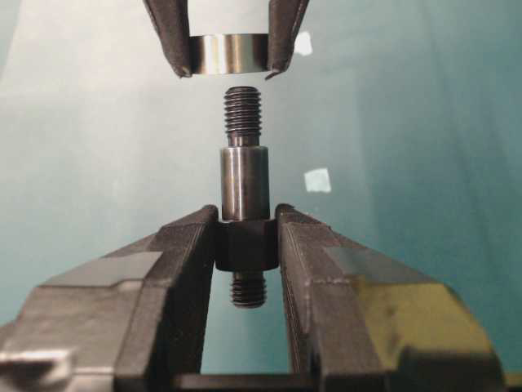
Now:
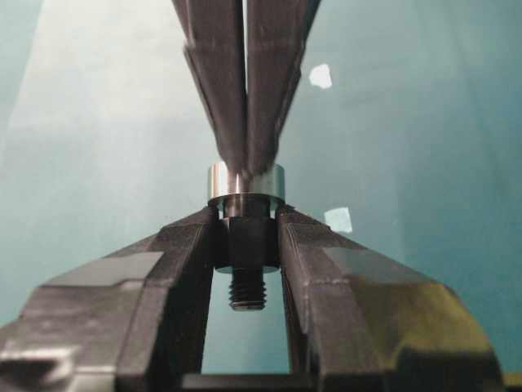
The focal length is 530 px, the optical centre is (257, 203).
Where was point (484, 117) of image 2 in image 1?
[459, 81]
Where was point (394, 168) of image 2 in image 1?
[372, 132]
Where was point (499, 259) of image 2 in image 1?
[469, 216]
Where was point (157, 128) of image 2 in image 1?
[142, 95]
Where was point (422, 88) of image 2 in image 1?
[400, 54]
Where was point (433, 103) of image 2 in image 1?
[410, 68]
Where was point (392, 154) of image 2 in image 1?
[370, 118]
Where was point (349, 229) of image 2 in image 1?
[328, 190]
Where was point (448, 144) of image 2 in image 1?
[423, 107]
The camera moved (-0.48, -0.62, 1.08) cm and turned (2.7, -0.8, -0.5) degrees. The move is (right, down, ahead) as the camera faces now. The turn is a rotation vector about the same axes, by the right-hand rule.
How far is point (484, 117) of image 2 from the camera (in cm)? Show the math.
Same point in image 1: (459, 81)
Lens distortion: small
With the camera's turn undone = (459, 81) rotated by (-2.7, 0.8, 0.5) degrees = (466, 108)
Parallax in x = 466 − 484 = -18 px
Pixels from centre = 466 − 257 = 209 px
Depth = (focal length × move right − pixels from centre × move ahead) / parallax = (530 × (-0.48) − 209 × 1.08) / (-18) = (-254.4 − 225.72) / (-18) = -480.12 / (-18) = 26.7 cm
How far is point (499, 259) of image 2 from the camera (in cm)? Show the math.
Same point in image 1: (469, 216)
Lens distortion: small
With the camera's turn undone = (469, 216) rotated by (-2.7, 0.8, 0.5) degrees = (478, 243)
Parallax in x = 478 − 499 = -21 px
Pixels from centre = 478 − 257 = 221 px
Depth = (focal length × move right − pixels from centre × move ahead) / parallax = (530 × (-0.48) − 221 × 1.08) / (-21) = (-254.4 − 238.68) / (-21) = -493.08 / (-21) = 23.5 cm
